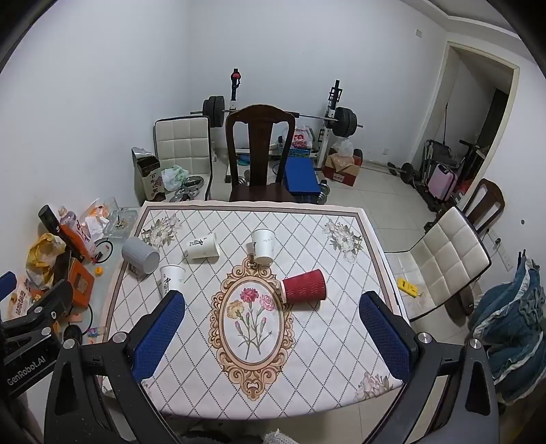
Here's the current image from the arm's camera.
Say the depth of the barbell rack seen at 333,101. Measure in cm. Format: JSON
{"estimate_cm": 174.7}
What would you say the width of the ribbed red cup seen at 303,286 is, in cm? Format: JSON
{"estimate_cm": 10.2}
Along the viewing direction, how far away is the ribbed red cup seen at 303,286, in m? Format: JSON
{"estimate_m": 0.502}
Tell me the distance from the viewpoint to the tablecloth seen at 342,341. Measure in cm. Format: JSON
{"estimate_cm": 47.4}
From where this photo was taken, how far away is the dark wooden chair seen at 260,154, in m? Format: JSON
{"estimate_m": 1.249}
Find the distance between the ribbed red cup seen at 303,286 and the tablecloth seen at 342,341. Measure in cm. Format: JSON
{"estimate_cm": 18.8}
